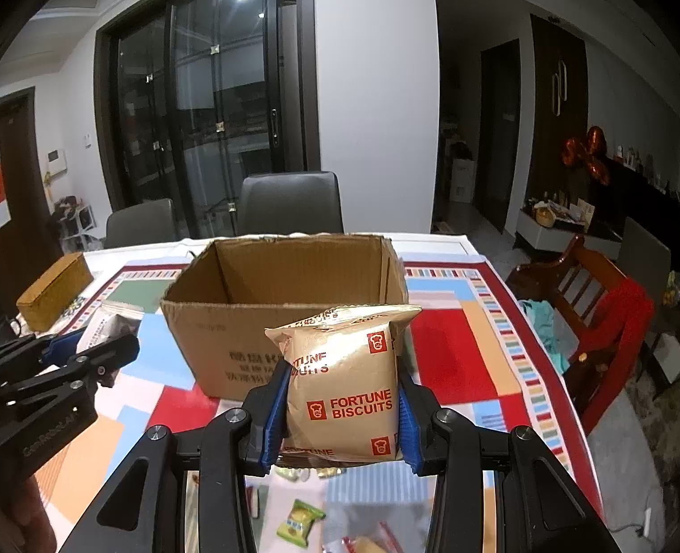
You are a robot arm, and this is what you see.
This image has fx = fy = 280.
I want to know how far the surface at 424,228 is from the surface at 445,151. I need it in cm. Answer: 233cm
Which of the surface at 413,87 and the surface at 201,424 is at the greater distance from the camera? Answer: The surface at 413,87
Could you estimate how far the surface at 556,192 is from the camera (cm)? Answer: 185cm
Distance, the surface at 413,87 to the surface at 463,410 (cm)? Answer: 134cm
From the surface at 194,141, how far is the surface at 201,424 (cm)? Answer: 163cm
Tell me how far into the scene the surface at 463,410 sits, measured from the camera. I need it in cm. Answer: 27cm
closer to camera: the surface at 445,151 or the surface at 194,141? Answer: The surface at 194,141
